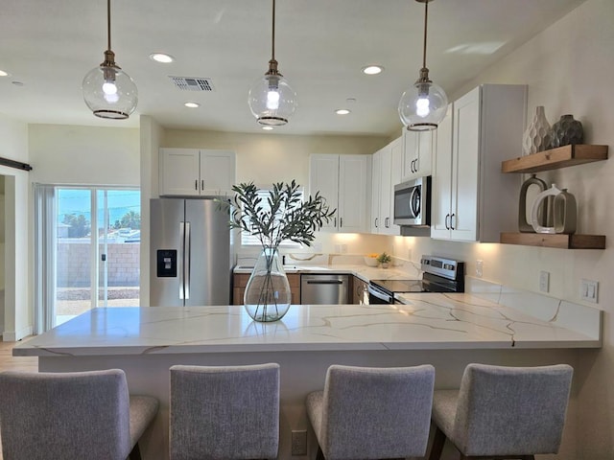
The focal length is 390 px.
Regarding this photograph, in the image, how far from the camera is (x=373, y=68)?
2.82 meters

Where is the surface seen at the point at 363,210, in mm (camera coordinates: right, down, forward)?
(700, -245, 4828)

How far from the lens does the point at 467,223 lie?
2.44 meters

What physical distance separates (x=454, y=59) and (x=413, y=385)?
2.23 m

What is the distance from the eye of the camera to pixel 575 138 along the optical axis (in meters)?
1.90

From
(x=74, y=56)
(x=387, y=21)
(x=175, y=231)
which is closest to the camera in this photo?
(x=387, y=21)

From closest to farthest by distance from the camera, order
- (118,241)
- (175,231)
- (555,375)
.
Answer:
(555,375), (175,231), (118,241)

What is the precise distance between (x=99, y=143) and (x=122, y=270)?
1.65 m

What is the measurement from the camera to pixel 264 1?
1995 mm

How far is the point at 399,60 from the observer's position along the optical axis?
2.69 meters

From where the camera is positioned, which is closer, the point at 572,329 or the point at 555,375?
the point at 555,375

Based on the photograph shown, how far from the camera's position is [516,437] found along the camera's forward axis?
1.50 m

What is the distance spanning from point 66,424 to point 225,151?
3613 millimetres

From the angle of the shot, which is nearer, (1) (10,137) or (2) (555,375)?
(2) (555,375)

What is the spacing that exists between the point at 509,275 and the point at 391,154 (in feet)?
6.21

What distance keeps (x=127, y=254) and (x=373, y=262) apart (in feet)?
10.5

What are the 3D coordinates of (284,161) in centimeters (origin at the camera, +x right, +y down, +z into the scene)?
(-29, -89, 502)

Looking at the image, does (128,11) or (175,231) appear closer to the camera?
(128,11)

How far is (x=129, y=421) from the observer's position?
57.5 inches

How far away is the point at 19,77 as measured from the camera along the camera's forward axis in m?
3.11

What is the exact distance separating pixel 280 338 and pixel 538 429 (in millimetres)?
1075

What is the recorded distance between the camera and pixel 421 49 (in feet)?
8.23

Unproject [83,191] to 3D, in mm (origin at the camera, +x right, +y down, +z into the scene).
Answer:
(-2875, -501, 4992)
